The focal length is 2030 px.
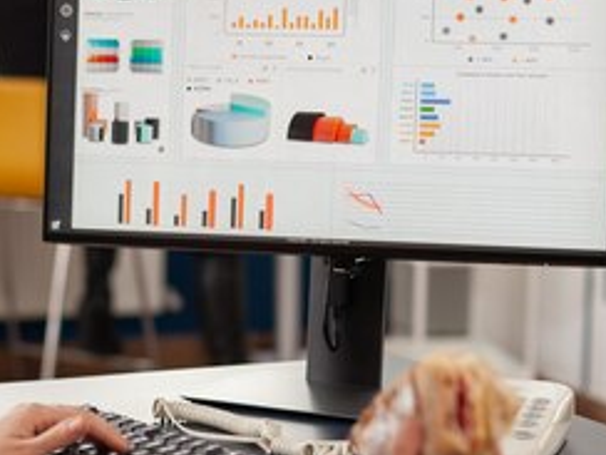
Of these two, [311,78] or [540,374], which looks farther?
[540,374]

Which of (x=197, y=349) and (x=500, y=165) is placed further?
(x=197, y=349)

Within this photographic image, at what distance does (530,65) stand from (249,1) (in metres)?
0.27

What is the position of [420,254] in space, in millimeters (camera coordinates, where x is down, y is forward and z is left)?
(26, 1901, -110)

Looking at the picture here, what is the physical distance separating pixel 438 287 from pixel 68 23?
3.92 meters

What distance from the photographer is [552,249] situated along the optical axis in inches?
74.3

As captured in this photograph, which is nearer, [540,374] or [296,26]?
[296,26]

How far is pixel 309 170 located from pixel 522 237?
0.69ft

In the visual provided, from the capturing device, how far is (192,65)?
6.33 ft

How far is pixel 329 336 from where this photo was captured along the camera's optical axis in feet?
6.54

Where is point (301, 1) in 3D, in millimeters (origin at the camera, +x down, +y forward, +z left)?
(-212, 1909, 1)

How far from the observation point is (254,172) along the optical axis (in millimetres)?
1930

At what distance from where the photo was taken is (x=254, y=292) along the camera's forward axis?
6.36m

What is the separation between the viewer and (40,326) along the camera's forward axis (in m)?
6.15

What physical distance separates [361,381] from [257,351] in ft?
13.6

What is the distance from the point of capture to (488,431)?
1.21 m

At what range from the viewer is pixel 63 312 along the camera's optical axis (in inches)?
237

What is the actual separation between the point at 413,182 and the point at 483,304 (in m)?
3.94

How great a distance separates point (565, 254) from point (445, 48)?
0.22 meters

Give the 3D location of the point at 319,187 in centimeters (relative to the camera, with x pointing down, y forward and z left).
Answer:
(-4, 192, -2)

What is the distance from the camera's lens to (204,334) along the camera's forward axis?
569cm
